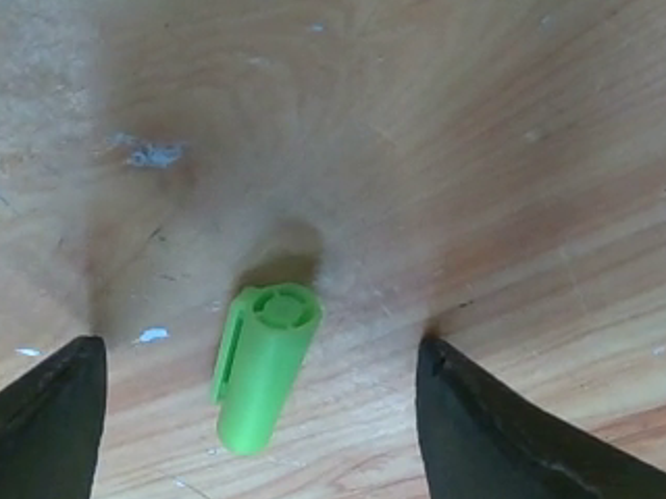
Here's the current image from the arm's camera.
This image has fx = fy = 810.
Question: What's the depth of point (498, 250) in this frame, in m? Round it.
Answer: 0.13 metres from the camera.

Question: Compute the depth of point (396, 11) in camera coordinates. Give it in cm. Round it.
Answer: Roughly 10 centimetres.

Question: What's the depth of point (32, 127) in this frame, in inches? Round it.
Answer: Looks like 5 inches.

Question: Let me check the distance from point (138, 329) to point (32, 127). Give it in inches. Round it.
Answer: They're about 2 inches apart.

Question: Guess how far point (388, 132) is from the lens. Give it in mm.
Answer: Depth: 116 millimetres.

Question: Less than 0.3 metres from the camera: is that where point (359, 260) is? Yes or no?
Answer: Yes.

